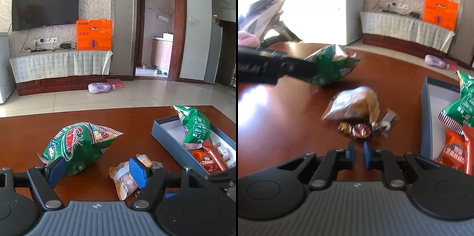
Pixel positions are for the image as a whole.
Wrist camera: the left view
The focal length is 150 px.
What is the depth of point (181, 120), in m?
0.33
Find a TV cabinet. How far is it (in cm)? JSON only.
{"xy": [60, 66], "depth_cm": 163.3}
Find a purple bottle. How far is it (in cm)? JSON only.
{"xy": [100, 87], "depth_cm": 173.9}
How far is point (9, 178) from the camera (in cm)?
8.0
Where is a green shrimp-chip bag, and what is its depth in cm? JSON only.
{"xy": [77, 146], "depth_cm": 22.0}
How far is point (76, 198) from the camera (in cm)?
21.9
